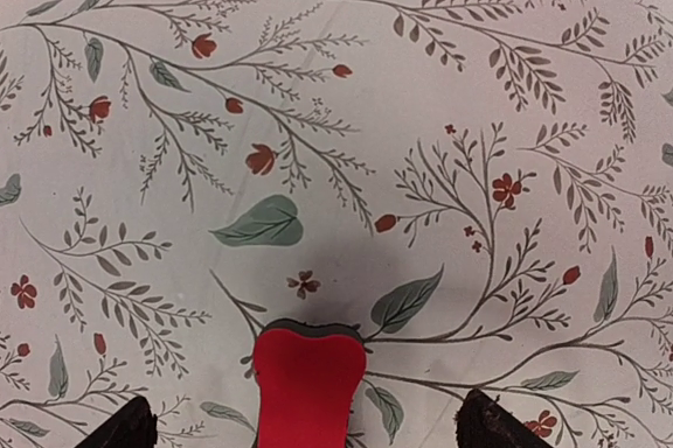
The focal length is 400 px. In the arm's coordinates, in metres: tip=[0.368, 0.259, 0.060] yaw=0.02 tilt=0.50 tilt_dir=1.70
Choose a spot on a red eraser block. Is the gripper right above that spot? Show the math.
Red eraser block: pixel (311, 368)
Going straight down, the gripper lands at: (311, 377)
Offset right in the picture ≈ 0.000 m
Offset up in the picture ≈ 0.003 m
Picture right, in the arm's axes = (cos(yaw), sin(yaw)) = (cos(0.02), sin(0.02)) = (1.000, 0.020)
Picture up, in the arm's axes = (-sin(yaw), cos(yaw)) = (-0.020, 1.000)
Move = offset right × picture right + offset up × picture up = 0.000 × (1.000, 0.020) + 0.003 × (-0.020, 1.000) = (0.000, 0.003) m
Goal = tip + move = (0.368, 0.259) + (0.000, 0.003) = (0.368, 0.262) m
Length of the move = √(0.000² + 0.003²) = 0.003 m
Lined up (within 0.02 m)? 0.003 < 0.02, so yes
